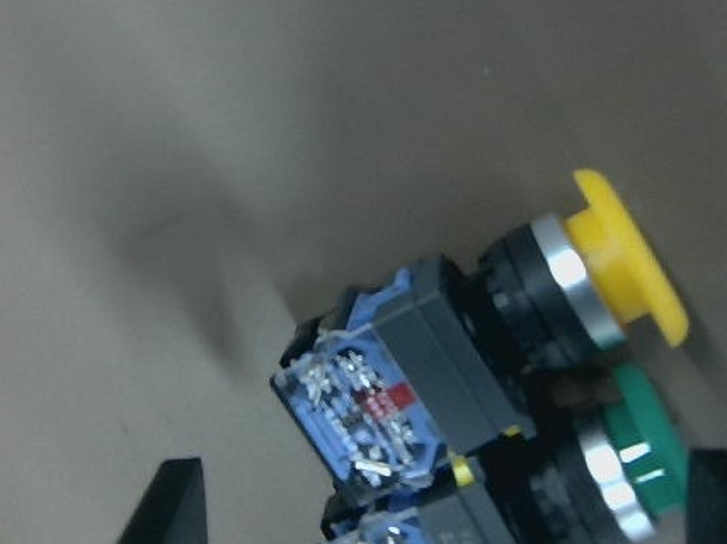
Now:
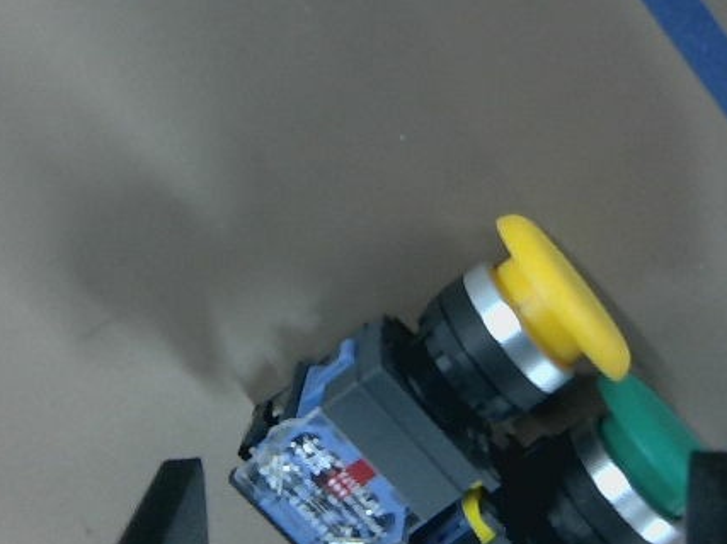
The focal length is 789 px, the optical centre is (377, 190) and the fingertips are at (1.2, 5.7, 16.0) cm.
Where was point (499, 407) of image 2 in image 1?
[551, 352]
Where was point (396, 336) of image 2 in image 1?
[451, 273]
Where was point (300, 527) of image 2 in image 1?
[330, 442]
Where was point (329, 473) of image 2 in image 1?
[368, 391]
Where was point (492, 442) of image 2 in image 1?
[528, 394]
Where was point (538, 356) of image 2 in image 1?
[600, 307]
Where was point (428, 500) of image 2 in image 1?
[463, 436]
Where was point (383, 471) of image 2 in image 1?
[423, 399]
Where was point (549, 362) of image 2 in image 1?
[608, 316]
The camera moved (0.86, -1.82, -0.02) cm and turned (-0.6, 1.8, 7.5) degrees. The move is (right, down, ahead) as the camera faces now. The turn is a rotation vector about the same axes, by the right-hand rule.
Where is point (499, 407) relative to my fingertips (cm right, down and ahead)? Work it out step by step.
In image 1: (551, 352)
Lens distortion: small
With the camera's turn undone = (551, 352) rotated by (0.6, -1.8, -7.5) degrees = (544, 320)
Shift in y = 320 − 407 = -87 px
Pixels from centre = 320 − 190 = 130 px
Depth = (focal length × move down − pixels from centre × move ahead) ÷ shift = (789 × (-1.82) − 130 × (-0.02)) ÷ (-87) = (-1435.98 − (-2.6)) ÷ (-87) = -1433.38 ÷ (-87) = 16.5 cm
Right of the camera = (x − centre x) × depth ÷ focal length = (499 − 377) × 16.5 ÷ 789 = 2.6 cm
Down from the camera = (y − centre y) × depth ÷ focal length = (407 − 190) × 16.5 ÷ 789 = 4.5 cm
From the fingertips = (right, down, depth) − fingertips = (2.6, 4.5, 16.5) − (1.2, 5.7, 16.0) = (1.4, -1.2, 0.5) cm
Would the fingertips close on that exact spot? maybe
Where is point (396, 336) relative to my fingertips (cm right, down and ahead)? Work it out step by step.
In image 1: (451, 273)
Lens distortion: small
With the camera's turn undone = (451, 273) rotated by (0.6, -1.8, -7.5) degrees = (436, 256)
Shift in y = 256 − 336 = -80 px
Pixels from centre = 256 − 190 = 66 px
Depth = (focal length × move down − pixels from centre × move ahead) ÷ shift = (789 × (-1.82) − 66 × (-0.02)) ÷ (-80) = (-1435.98 − (-1.32)) ÷ (-80) = -1434.66 ÷ (-80) = 17.9 cm
Right of the camera = (x − centre x) × depth ÷ focal length = (396 − 377) × 17.9 ÷ 789 = 0.4 cm
Down from the camera = (y − centre y) × depth ÷ focal length = (336 − 190) × 17.9 ÷ 789 = 3.3 cm
From the fingertips = (right, down, depth) − fingertips = (0.4, 3.3, 17.9) − (1.2, 5.7, 16.0) = (-0.8, -2.4, 1.9) cm
Would the fingertips close on that exact spot? no
